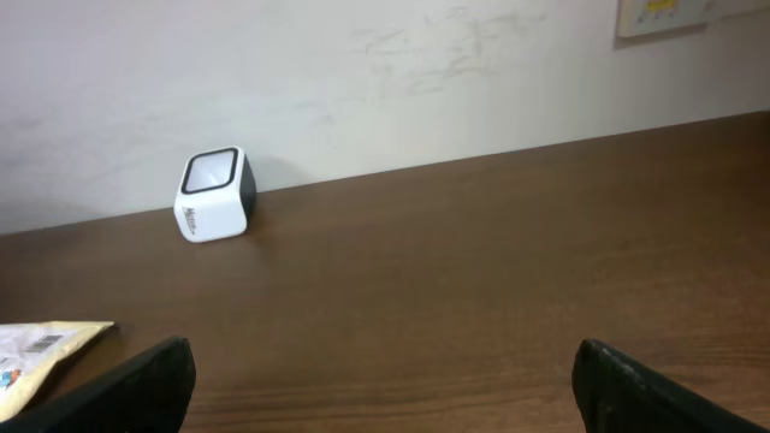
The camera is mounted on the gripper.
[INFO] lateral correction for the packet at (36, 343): Left
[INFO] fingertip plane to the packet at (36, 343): 190 millimetres
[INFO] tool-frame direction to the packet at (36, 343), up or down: Down
